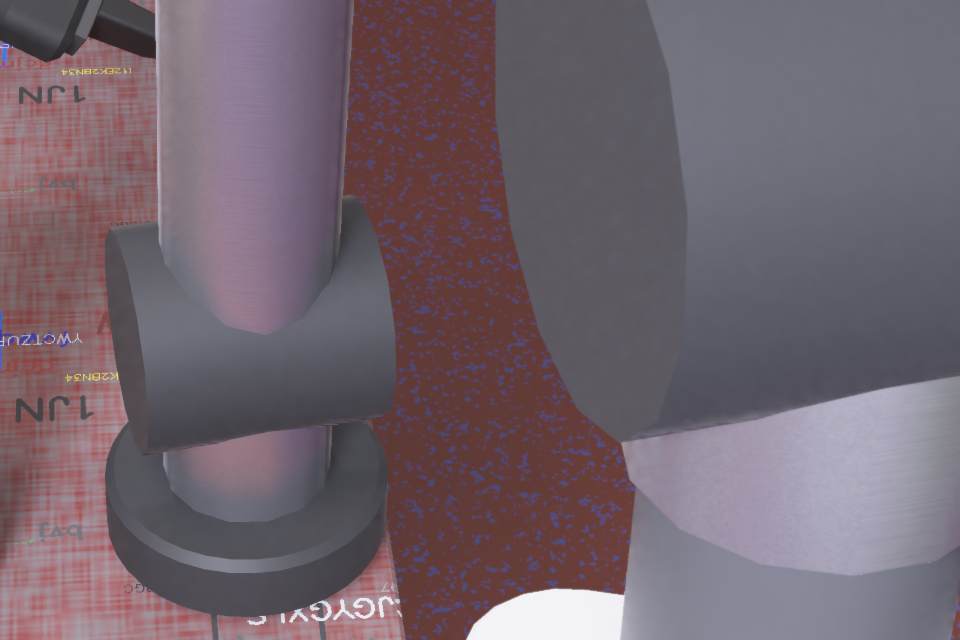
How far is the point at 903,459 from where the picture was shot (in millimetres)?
406

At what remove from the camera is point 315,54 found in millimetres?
864

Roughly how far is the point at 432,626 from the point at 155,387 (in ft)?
4.215

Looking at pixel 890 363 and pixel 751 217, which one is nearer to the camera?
pixel 751 217

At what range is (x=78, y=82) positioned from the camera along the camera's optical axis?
131.9 cm

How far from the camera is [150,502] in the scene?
3.369ft

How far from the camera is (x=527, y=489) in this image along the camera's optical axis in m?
2.345

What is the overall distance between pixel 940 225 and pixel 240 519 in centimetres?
68.3

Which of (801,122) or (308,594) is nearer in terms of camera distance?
(801,122)

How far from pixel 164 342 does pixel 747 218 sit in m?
0.608

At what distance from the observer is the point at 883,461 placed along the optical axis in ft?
1.329

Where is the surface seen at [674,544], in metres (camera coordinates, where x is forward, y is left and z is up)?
(0.437, -0.036, -0.041)

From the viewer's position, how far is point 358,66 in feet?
9.445

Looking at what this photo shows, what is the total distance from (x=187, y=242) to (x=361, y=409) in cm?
11.1

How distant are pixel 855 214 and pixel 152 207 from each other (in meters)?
0.907

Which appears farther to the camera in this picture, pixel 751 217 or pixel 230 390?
pixel 230 390

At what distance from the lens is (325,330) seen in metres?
0.958

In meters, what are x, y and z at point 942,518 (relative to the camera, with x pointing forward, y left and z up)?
(0.417, -0.081, -0.035)

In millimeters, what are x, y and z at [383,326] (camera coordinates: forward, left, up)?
(964, 39, -3)

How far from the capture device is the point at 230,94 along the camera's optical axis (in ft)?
2.842

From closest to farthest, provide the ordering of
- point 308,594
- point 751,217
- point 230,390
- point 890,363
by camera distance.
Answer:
point 751,217, point 890,363, point 230,390, point 308,594

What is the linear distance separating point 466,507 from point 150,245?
1383mm

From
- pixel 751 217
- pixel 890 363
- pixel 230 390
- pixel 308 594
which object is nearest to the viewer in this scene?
pixel 751 217
